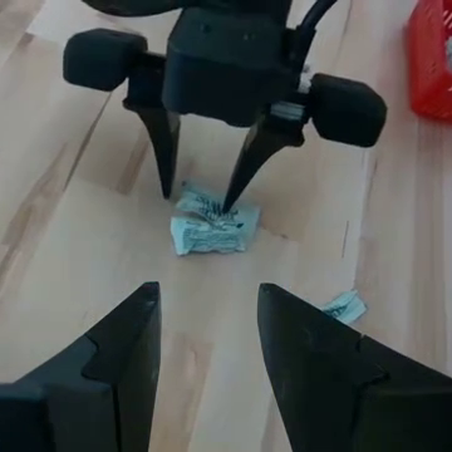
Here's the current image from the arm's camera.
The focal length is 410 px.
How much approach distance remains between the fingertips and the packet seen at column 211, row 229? About 6.7 in.
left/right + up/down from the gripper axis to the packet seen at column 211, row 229 0.6 in to the right, 1.6 in down.
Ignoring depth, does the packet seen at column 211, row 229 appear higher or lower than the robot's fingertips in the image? Higher.
